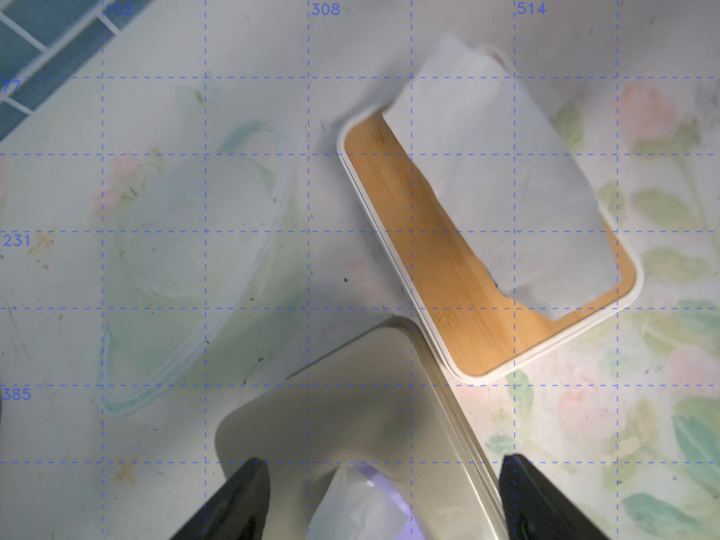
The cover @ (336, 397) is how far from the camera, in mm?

about 139 mm

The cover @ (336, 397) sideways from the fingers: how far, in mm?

left by 22 mm

